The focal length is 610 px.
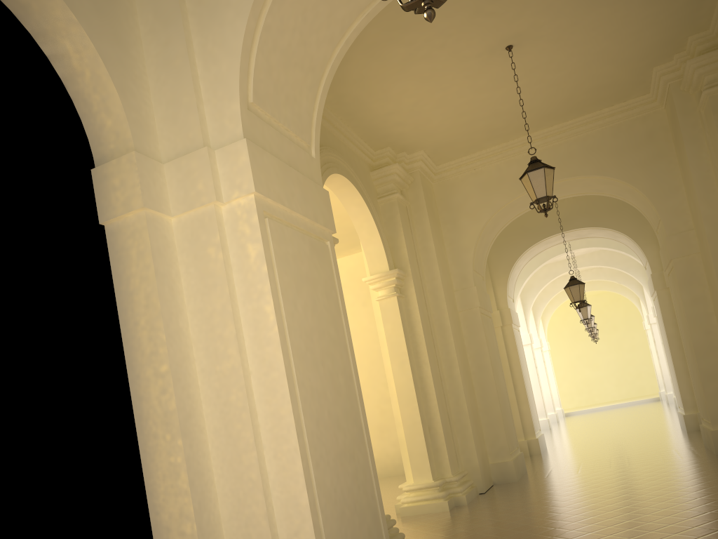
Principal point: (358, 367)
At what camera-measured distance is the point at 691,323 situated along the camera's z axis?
36.2ft

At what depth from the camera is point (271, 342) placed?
457cm

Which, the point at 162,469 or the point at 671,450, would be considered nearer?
the point at 162,469

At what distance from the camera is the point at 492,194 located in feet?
40.7

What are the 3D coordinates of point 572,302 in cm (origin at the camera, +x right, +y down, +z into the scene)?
(505, -153, 1452)

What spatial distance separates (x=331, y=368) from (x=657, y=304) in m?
13.3

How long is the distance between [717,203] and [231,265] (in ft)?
29.1

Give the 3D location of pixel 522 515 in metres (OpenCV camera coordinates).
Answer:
(2.33, 2.11, 8.77)

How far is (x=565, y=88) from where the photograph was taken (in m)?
10.4

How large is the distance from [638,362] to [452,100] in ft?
97.9

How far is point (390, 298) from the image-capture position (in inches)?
432

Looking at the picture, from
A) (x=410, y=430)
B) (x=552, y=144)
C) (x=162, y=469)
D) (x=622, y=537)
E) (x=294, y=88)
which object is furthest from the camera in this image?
(x=552, y=144)

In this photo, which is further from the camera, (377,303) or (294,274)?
(377,303)

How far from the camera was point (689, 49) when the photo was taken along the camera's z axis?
9.70 meters

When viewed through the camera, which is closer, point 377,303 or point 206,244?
point 206,244

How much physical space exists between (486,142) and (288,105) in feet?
24.7

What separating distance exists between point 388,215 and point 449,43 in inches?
135

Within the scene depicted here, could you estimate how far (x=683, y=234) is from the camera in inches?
436

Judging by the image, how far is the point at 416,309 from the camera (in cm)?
1116

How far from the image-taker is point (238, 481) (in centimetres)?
455

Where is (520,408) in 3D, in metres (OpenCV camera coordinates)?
(4.36, 1.11, 16.56)

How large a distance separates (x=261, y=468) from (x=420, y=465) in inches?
258

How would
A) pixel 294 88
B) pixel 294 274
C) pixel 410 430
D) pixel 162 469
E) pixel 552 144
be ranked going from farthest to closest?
pixel 552 144 > pixel 410 430 > pixel 294 88 > pixel 294 274 > pixel 162 469
